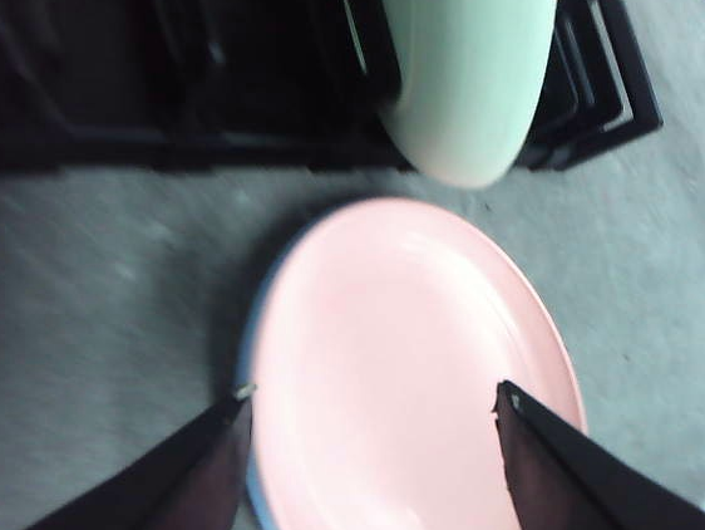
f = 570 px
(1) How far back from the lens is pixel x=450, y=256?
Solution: 319 millimeters from the camera.
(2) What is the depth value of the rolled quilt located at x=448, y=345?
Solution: I'd need a view that shows the rolled quilt, and this one doesn't.
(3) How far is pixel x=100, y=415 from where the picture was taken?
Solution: I'd estimate 210 millimeters.
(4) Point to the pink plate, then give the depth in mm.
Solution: x=404, y=377, 290 millimeters
